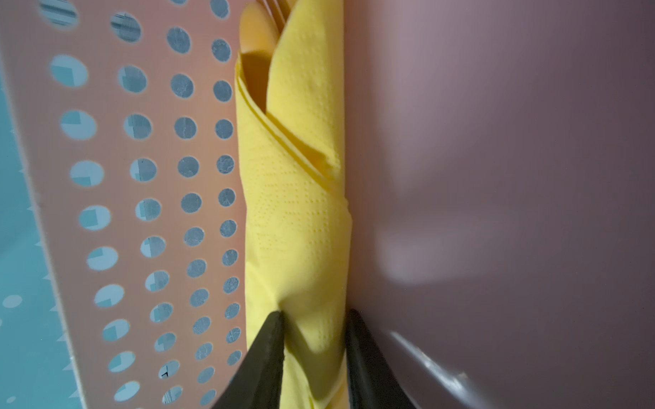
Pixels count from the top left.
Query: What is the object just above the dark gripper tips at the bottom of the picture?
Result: A folded yellow cloth
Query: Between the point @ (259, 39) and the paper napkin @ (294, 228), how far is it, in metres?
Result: 0.067 m.
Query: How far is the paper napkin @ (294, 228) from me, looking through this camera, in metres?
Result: 0.080 m.
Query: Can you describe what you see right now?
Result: My dark gripper tips are at a folded yellow cloth that lies between a pinkish panel with round holes and a smooth, shadowed mauve surface.
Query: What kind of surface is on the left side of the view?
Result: There is a pale pinkish panel full of round holes, with a blue-green area beyond it.
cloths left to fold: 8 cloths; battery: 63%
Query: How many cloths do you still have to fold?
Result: 8 cloths
